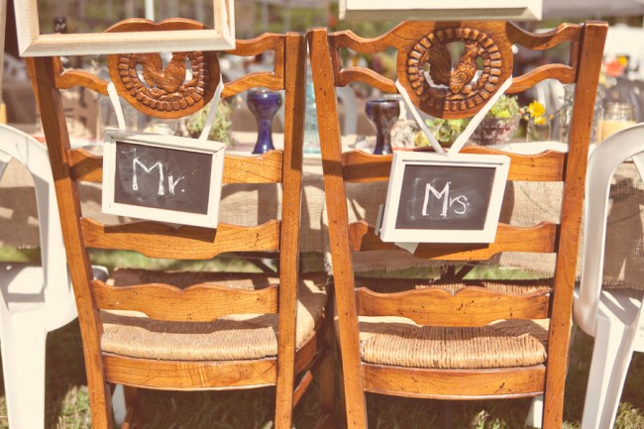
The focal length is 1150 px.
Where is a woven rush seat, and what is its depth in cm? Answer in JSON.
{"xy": [206, 333], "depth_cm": 230.5}
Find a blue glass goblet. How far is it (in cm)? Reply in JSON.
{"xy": [264, 116], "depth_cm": 265.6}
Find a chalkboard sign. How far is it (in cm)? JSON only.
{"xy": [444, 198], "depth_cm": 202.9}
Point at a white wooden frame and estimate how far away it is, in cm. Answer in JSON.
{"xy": [443, 233], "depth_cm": 205.5}
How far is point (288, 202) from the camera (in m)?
2.109
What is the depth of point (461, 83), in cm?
197.2
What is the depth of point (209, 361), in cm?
223.8
